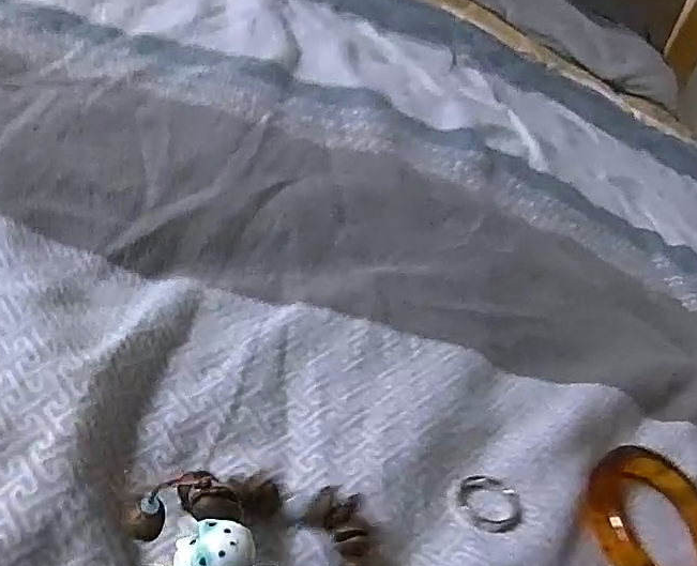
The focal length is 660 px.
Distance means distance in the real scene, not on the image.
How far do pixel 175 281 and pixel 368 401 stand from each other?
76 mm

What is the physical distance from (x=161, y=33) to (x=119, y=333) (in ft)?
1.03

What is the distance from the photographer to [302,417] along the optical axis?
193 millimetres

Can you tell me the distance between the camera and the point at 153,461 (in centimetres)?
15.6

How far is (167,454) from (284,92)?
297 millimetres

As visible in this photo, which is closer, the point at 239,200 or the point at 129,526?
the point at 129,526

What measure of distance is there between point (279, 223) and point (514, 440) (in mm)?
128

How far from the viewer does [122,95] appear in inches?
12.61

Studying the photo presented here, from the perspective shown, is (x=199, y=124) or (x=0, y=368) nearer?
(x=0, y=368)

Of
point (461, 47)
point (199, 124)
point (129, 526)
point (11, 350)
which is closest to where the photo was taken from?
point (129, 526)

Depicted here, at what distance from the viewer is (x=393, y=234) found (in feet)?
1.00

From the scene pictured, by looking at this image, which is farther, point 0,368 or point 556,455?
point 556,455

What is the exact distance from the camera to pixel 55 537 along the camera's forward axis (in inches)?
4.95

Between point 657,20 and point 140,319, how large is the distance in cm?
187.0

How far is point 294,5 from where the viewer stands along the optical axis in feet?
2.18

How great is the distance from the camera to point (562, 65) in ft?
3.92

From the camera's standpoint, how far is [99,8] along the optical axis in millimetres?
438

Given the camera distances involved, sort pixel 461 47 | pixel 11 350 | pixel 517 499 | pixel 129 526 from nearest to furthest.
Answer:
pixel 129 526 < pixel 11 350 < pixel 517 499 < pixel 461 47

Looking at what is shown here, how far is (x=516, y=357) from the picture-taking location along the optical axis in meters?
0.27

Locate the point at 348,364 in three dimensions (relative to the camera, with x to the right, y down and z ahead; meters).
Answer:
(0.000, 0.027, 0.220)

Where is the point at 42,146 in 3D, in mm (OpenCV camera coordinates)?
(-123, -62, 251)

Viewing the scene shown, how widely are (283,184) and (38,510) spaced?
0.666ft

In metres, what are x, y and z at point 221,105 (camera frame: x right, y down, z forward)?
(-0.066, -0.100, 0.355)
